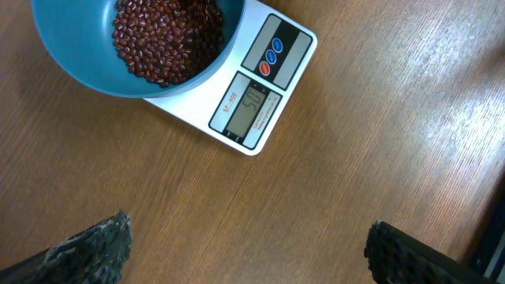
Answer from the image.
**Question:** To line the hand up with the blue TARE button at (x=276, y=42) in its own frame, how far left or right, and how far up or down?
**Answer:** It's 0.025 m to the right and 0.047 m up in the gripper's frame.

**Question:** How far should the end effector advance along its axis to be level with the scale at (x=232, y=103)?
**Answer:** Looks like 0.192 m.

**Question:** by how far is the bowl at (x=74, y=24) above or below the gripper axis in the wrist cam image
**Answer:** Go 0.067 m up.

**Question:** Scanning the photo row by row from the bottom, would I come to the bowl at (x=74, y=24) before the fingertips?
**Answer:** No.

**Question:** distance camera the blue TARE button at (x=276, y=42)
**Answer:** 0.277 m.

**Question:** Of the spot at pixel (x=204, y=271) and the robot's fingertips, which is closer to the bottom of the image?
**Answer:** The spot at pixel (x=204, y=271) is nearer the bottom of the image than the robot's fingertips.

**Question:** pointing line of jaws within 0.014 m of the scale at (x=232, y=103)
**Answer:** No

